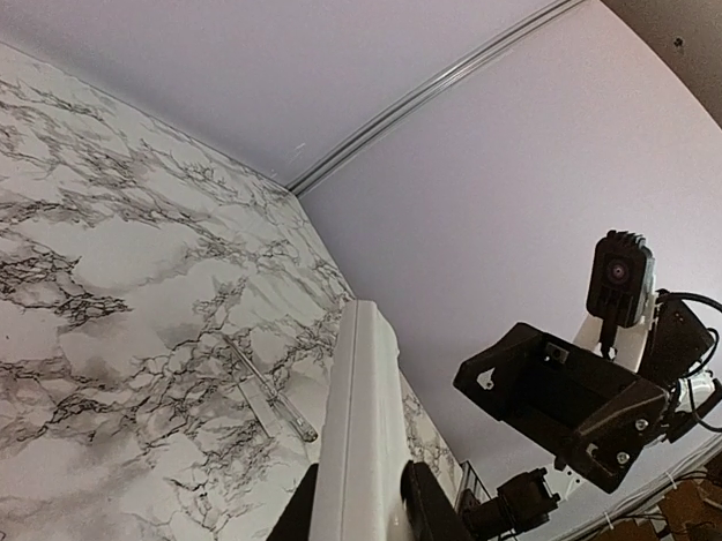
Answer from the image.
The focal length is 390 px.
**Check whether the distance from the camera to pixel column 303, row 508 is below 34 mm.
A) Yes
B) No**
B

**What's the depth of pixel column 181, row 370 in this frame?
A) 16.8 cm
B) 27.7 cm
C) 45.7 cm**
B

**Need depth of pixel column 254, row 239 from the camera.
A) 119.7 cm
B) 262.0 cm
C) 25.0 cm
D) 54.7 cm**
D

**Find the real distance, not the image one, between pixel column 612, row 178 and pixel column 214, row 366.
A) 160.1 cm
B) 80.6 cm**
B

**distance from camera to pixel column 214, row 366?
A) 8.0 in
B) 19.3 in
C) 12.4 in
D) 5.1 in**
C

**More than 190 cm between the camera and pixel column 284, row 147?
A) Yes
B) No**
B

